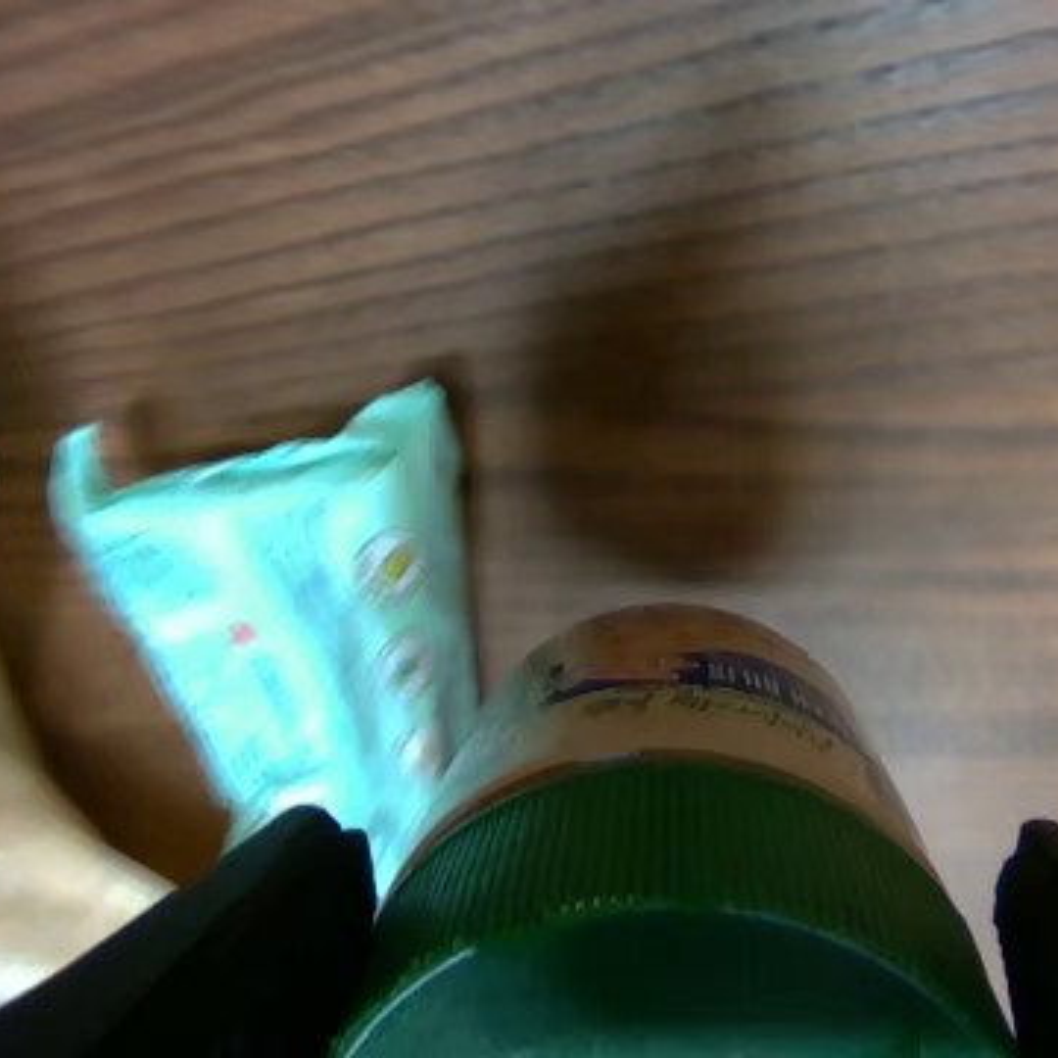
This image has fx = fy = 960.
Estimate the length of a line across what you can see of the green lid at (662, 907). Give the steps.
Physical size ~ 5.3 cm
Edge pixels: (382, 909), (952, 905)
Apparent size = sqrt((952 - 382)**2 + (909 - 905)**2) = 570 px
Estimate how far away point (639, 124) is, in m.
0.171
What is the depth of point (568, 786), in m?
0.088
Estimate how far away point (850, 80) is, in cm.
16.5
